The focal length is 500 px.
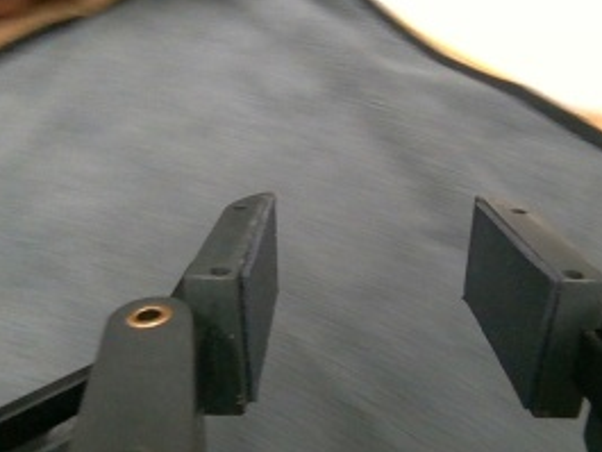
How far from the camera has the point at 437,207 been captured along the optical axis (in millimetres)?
185

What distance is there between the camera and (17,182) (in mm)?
189

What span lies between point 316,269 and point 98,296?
71 mm

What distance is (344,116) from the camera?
21.1 centimetres

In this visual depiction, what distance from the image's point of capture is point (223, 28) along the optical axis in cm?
24.2

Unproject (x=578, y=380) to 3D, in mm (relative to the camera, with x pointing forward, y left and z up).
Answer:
(73, -43, -24)

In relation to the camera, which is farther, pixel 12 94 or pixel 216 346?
pixel 12 94

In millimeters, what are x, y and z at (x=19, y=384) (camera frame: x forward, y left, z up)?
(147, 81, -46)

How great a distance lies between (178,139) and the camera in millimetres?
203

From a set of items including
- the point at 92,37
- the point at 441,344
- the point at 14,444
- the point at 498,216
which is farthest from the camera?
the point at 92,37

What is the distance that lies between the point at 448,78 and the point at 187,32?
12.7 cm

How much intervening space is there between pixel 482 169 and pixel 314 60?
94 millimetres

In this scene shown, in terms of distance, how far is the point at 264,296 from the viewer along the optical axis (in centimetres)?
9.1

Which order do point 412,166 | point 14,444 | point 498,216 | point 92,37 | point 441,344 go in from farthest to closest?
point 92,37 → point 412,166 → point 441,344 → point 498,216 → point 14,444

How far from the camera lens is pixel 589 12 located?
25.8 centimetres

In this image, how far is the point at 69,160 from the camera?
7.69 inches

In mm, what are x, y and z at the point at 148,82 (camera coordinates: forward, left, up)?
(221, 67, 63)

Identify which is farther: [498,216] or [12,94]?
[12,94]

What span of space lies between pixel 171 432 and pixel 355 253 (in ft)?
0.418

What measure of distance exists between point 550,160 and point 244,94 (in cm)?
13.3

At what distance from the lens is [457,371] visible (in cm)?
15.0

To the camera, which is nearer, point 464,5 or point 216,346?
point 216,346
